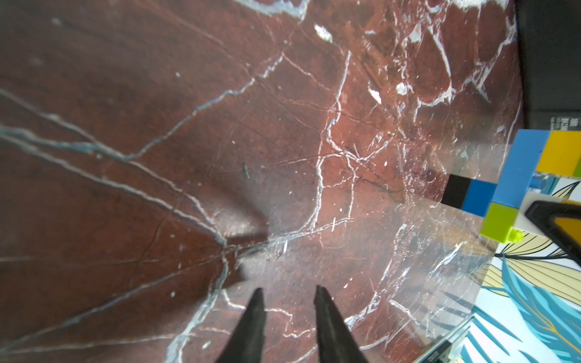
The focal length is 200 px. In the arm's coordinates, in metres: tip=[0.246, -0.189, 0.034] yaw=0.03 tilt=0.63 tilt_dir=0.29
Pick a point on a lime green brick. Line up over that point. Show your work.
Lime green brick: pixel (497, 228)
Where the gripper would land: (268, 269)
Error right in the image ≈ 0.206 m
Error up in the image ≈ -0.019 m, after correcting for the viewing angle (in raw pixels, the point is above the landing spot)
Image right, in the arm's axes = (cos(yaw), sin(yaw)) = (cos(0.03), sin(0.03)) = (1.000, 0.030)
Image up, in the arm's axes = (-sin(yaw), cos(yaw)) = (-0.030, 1.000)
Move = error right · image right + error up · image up = 0.206 · (1.000, 0.030) + (-0.019) · (-0.030, 1.000) = (0.207, -0.013) m
New position = tip + move = (0.246, -0.189) + (0.207, -0.013) = (0.453, -0.202) m
Length of the move = √(0.207² + (-0.013)²) = 0.207 m
Lined up already (within 0.02 m)? 0.207 ≥ 0.02, so no
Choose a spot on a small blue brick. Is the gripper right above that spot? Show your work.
Small blue brick: pixel (481, 191)
Where the gripper would land: (268, 269)
Error right in the image ≈ 0.217 m
Error up in the image ≈ 0.006 m
Image right, in the arm's axes = (cos(yaw), sin(yaw)) = (cos(0.03), sin(0.03)) = (1.000, 0.030)
Image up, in the arm's axes = (-sin(yaw), cos(yaw)) = (-0.030, 1.000)
Move = error right · image right + error up · image up = 0.217 · (1.000, 0.030) + 0.006 · (-0.030, 1.000) = (0.217, 0.013) m
New position = tip + move = (0.246, -0.189) + (0.217, 0.013) = (0.463, -0.176) m
Length of the move = √(0.217² + 0.013²) = 0.217 m
Lined up (within 0.02 m)? 0.217 ≥ 0.02, so no
